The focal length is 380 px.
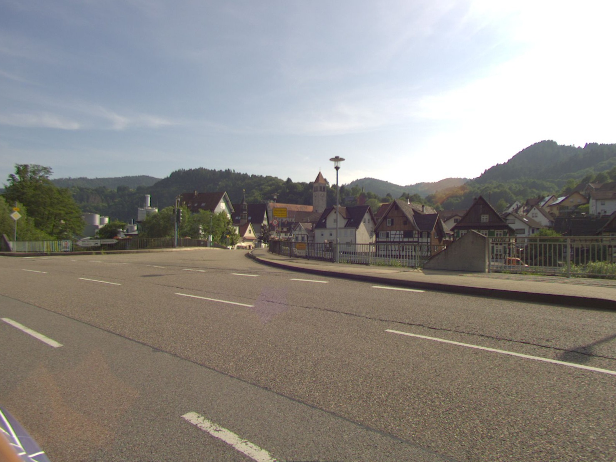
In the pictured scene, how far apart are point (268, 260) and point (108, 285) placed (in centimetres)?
951

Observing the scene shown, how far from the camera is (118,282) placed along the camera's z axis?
482 inches

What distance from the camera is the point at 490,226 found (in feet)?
220

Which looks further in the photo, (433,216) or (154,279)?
(433,216)

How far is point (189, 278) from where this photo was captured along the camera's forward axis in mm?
13212

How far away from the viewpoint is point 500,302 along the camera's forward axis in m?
8.14

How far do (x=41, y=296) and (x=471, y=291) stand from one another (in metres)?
10.5

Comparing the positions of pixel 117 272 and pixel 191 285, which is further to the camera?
pixel 117 272

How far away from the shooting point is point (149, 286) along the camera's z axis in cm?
1127

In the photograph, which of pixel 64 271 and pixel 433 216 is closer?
pixel 64 271

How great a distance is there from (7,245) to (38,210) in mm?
55801

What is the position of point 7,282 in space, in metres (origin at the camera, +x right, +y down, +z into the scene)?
(-10.03, 1.65, 12.88)

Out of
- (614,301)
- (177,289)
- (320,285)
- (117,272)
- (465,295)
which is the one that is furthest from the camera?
(117,272)

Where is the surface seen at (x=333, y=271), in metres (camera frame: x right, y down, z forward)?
(0.91, 1.40, 13.61)

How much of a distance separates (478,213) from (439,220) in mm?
8162

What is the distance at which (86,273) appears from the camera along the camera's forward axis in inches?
602

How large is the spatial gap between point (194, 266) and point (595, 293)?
15038mm

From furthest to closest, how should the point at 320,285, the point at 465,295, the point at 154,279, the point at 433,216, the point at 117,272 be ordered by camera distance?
1. the point at 433,216
2. the point at 117,272
3. the point at 154,279
4. the point at 320,285
5. the point at 465,295

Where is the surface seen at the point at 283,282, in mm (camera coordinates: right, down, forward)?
(-727, 1536, 11756)

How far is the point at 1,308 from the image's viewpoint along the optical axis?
800 centimetres

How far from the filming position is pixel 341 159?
18.7 meters

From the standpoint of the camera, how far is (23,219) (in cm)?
3809

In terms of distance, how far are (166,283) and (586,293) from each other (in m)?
11.0
